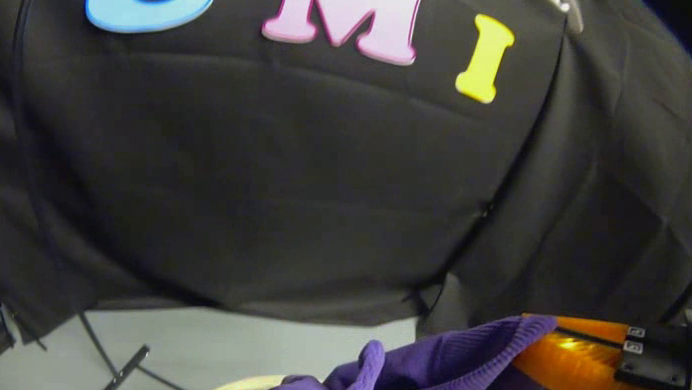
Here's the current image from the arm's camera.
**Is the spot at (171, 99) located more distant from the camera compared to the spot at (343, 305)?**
No.

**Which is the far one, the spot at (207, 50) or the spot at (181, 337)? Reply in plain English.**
Between the spot at (207, 50) and the spot at (181, 337), the greater distance from the camera belongs to the spot at (181, 337).

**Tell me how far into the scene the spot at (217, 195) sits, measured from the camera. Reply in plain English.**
The estimated depth of the spot at (217, 195) from the camera is 732 millimetres.

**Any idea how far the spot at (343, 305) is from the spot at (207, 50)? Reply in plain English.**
The spot at (343, 305) and the spot at (207, 50) sit about 1007 millimetres from each other.

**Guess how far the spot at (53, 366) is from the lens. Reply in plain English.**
Seen from the camera, the spot at (53, 366) lies at a depth of 540 millimetres.

